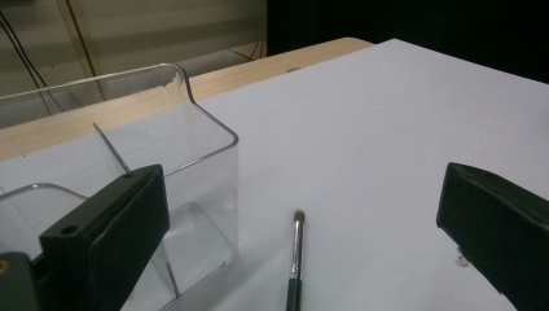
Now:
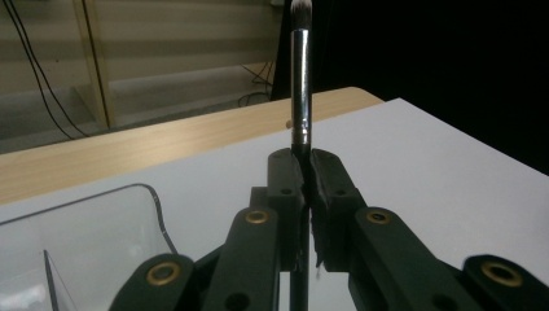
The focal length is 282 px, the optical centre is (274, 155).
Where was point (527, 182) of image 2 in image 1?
[526, 91]
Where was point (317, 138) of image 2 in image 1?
[317, 76]
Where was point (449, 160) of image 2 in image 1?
[448, 81]
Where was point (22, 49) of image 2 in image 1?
[17, 57]
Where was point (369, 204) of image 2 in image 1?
[374, 120]
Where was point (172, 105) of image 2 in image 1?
hidden
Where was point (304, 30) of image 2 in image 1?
moved
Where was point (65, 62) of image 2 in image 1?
[60, 66]
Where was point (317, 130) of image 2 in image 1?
[317, 70]
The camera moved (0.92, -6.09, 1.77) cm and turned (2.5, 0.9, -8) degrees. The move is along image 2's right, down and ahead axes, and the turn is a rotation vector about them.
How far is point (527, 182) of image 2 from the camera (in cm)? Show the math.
In image 1: (526, 91)
Lens distortion: small
With the camera's turn undone = (526, 91) rotated by (-2.5, -0.9, 8) degrees = (522, 139)
Parallax in y = 139 - 182 = -43 px
Pixels from centre = 139 - 155 = -16 px
Depth = (focal length · move down - pixels from centre · move ahead) / parallax = (282 · (-6.09) - (-16) · 1.77) / (-43) = (-1717.38 - (-28.32)) / (-43) = -1689.06 / (-43) = 39.3 cm
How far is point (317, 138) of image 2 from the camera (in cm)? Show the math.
In image 1: (317, 76)
Lens distortion: small
With the camera's turn undone = (317, 76) rotated by (-2.5, -0.9, 8) degrees = (322, 96)
Parallax in y = 96 - 138 = -42 px
Pixels from centre = 96 - 155 = -59 px
Depth = (focal length · move down - pixels from centre · move ahead) / parallax = (282 · (-6.09) - (-59) · 1.77) / (-42) = (-1717.38 - (-104.43)) / (-42) = -1612.95 / (-42) = 38.4 cm
